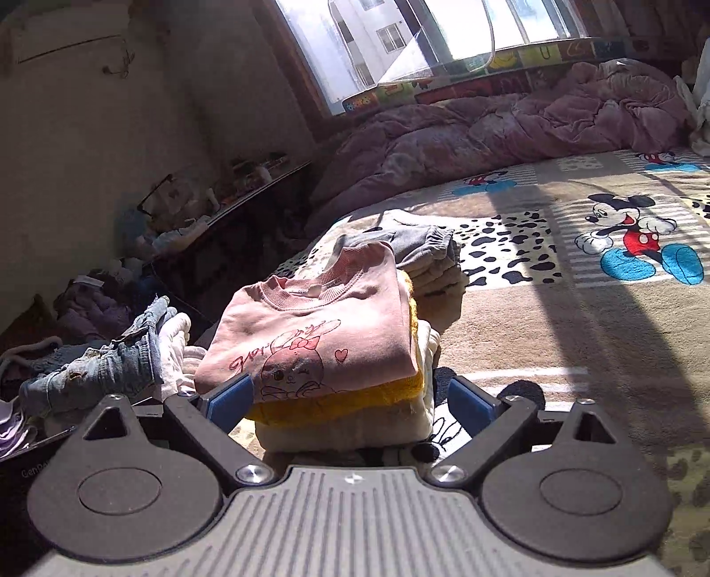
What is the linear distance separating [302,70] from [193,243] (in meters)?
1.054

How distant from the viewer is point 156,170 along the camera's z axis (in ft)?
4.839

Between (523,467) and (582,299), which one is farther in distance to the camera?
(582,299)

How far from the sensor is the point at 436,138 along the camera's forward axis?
1.077 m

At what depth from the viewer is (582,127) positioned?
31.43 inches

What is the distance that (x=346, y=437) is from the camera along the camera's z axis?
12.83 inches

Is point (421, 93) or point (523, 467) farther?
point (421, 93)

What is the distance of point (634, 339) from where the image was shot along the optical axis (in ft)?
0.869

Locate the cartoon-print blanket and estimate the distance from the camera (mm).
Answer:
[577, 311], 344 mm

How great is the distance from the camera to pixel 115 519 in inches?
1.36

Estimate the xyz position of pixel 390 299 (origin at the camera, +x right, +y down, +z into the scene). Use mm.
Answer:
(34, -1, 281)

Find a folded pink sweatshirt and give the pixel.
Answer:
[311, 333]

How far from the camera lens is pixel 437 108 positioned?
115.4 cm

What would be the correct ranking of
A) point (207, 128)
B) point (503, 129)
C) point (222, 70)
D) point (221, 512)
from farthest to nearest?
point (207, 128) > point (222, 70) > point (503, 129) > point (221, 512)

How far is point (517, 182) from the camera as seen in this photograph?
2.568ft

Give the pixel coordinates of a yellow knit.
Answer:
[346,402]

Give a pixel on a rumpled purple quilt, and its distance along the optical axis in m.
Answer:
[510, 124], 0.937 m

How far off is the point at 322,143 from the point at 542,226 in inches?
51.03

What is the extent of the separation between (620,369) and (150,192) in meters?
1.840

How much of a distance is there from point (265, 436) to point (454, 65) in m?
1.455

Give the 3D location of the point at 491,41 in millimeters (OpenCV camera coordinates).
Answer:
(554, -1021, 917)

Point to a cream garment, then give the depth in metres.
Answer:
[346, 433], 0.324 metres
